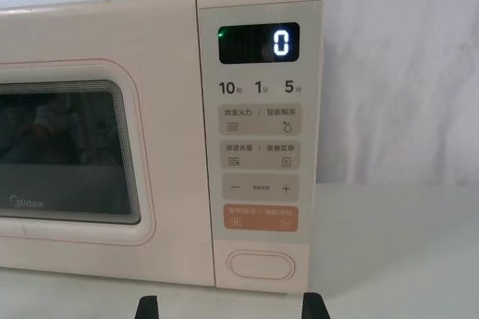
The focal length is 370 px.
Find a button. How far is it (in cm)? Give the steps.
Pixel: (261, 263)
Edge pixels: (226, 263), (294, 267)
Apparent size = sqrt((294 - 226)^2 + (267 - 263)^2) = 68 px
Actual size: about 5.7 cm
Distance = focal length * actual size / apparent size = 370 * 5.7 / 68 = 31.0 cm
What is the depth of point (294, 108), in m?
0.249
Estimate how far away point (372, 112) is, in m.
0.570
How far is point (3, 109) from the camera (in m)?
0.296
